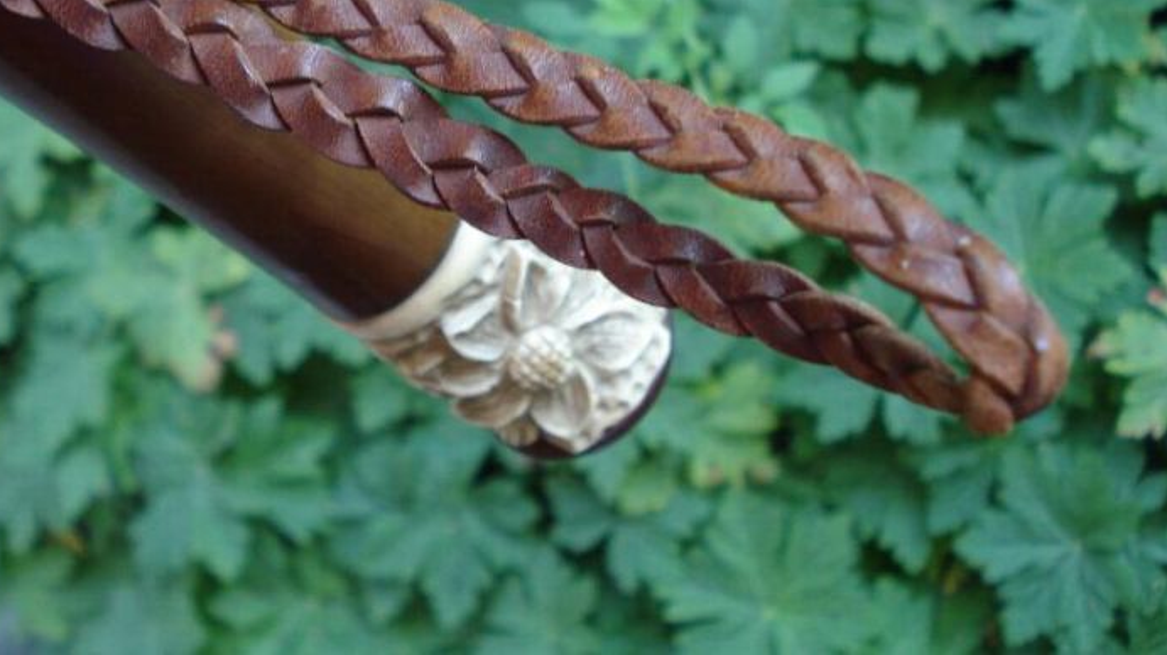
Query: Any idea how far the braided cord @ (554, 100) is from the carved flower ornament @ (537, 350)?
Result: approximately 63 mm
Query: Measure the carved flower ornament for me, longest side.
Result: approximately 44 mm
